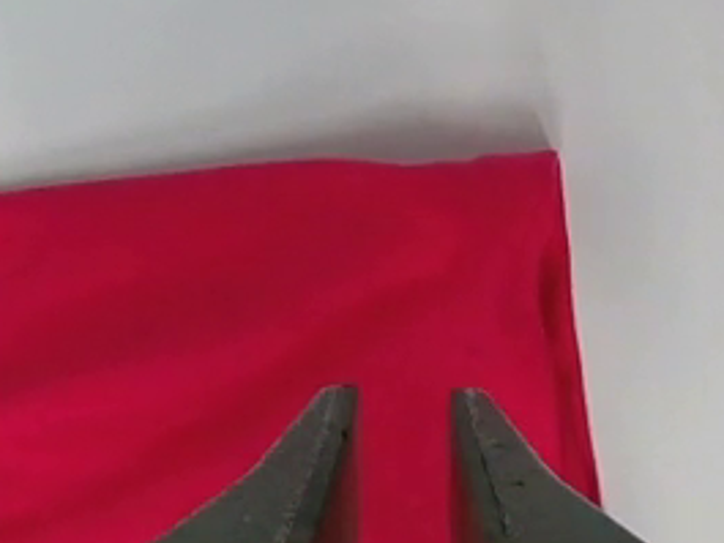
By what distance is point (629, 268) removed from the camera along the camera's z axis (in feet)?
0.889

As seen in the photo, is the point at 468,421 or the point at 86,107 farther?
the point at 86,107

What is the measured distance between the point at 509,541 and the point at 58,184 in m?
0.228

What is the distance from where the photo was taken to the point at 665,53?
0.834ft

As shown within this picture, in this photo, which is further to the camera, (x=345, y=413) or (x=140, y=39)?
(x=140, y=39)

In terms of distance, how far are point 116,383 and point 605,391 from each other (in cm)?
13.1

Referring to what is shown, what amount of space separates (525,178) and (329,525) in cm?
17.2

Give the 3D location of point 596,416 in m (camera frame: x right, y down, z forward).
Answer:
(0.063, 0.039, 0.284)

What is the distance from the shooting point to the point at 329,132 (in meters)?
0.276

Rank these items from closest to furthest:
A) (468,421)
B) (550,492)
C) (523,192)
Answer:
1. (550,492)
2. (468,421)
3. (523,192)

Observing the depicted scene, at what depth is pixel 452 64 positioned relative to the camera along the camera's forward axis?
26.5 centimetres

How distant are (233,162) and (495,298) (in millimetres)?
78

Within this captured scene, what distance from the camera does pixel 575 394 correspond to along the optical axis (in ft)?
0.903

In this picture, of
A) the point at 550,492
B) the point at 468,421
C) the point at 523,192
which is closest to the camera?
the point at 550,492

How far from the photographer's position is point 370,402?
0.285 m

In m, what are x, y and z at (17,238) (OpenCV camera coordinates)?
(-0.093, -0.009, 0.294)

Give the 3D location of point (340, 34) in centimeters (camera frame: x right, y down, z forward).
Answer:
(-0.5, -5.9, 26.9)

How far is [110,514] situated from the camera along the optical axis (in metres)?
0.306

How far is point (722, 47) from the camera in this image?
0.251m

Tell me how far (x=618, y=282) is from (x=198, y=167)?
0.114 meters

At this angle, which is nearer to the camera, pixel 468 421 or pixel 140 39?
pixel 468 421

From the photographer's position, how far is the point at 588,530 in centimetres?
9.3

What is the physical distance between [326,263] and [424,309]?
0.028 meters
